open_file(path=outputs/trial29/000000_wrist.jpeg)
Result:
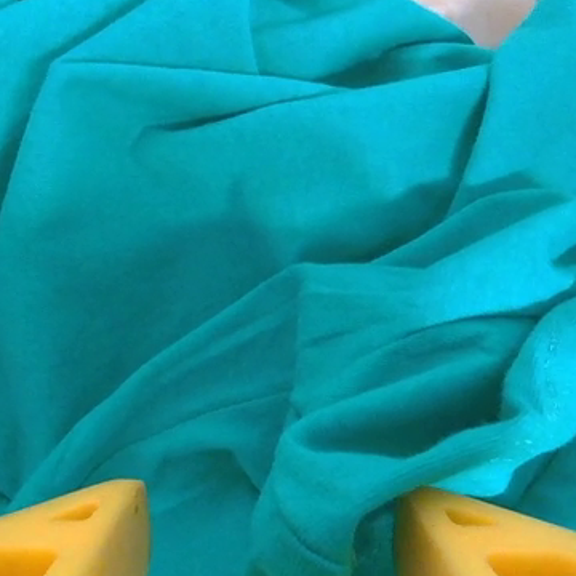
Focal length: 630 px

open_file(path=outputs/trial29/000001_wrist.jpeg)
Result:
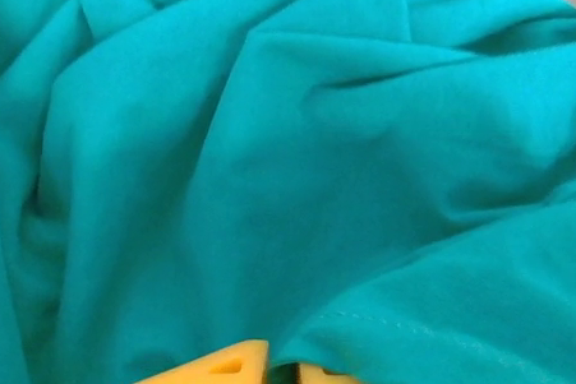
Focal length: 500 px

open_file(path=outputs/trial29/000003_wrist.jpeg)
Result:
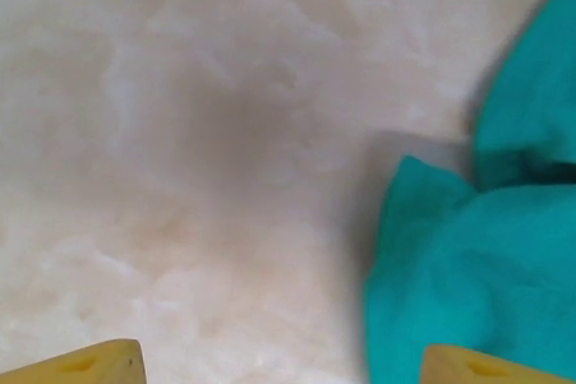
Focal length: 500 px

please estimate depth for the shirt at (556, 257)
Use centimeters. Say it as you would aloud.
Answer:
Fifteen centimetres
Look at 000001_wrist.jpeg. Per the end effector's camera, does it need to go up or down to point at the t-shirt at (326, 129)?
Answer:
Up
